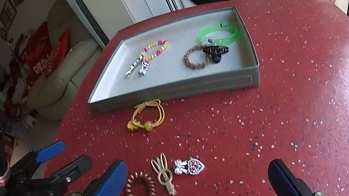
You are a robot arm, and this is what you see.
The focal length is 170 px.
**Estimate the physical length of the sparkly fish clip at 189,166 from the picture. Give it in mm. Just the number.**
34

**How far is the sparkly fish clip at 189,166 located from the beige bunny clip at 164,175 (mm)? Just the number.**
34

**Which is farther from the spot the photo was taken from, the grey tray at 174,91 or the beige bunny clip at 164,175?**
grey tray

